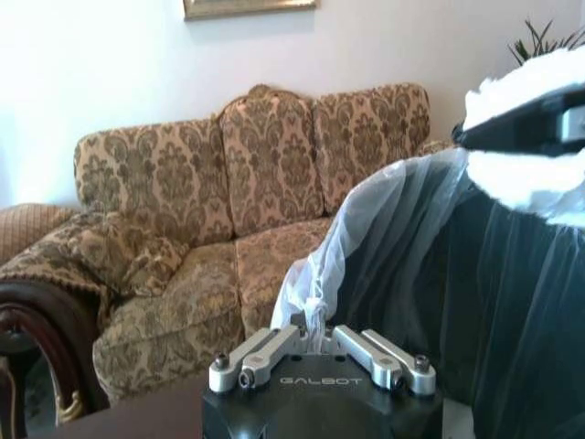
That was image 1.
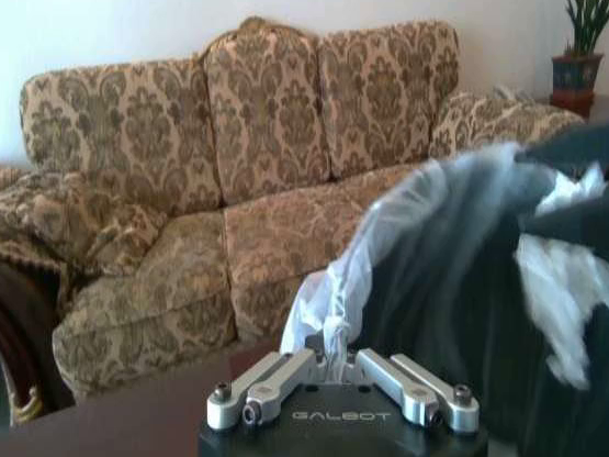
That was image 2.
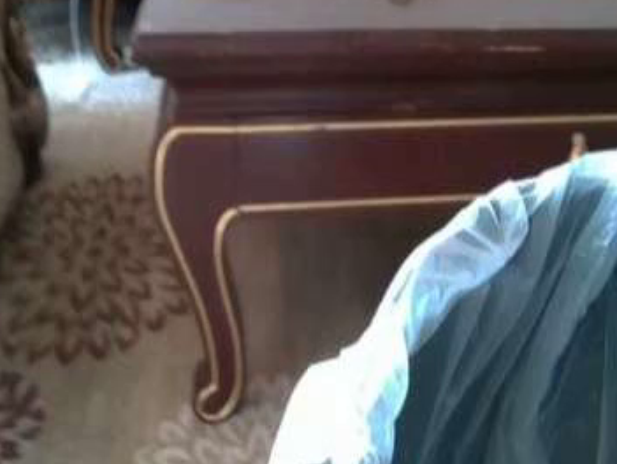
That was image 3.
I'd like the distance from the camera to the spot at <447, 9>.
83 cm
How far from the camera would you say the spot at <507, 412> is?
26 cm
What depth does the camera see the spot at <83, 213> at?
142 cm
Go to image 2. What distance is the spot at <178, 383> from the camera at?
75 cm
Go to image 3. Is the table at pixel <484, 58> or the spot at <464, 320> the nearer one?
the spot at <464, 320>
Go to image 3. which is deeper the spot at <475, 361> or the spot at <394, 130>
the spot at <394, 130>
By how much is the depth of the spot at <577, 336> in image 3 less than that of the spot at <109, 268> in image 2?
95 cm
